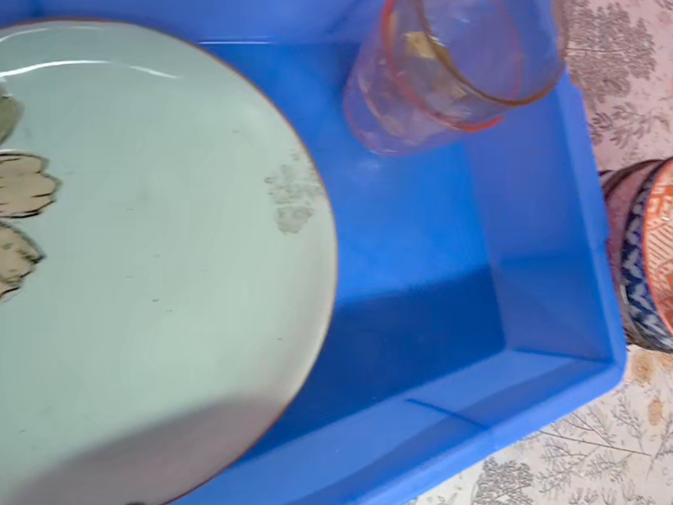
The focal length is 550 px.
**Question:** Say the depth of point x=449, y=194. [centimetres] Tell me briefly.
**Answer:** It's about 37.4 cm away.

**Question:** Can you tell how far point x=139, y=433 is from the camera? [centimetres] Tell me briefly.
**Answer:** Its depth is about 26.8 cm.

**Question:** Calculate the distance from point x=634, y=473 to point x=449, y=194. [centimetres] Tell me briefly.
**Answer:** Estimated: 27.5 cm.

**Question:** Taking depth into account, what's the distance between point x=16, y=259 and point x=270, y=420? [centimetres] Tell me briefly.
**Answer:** About 12.7 cm, straight-line.

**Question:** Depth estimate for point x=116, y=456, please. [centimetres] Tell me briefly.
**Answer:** I'd estimate 26.3 cm.

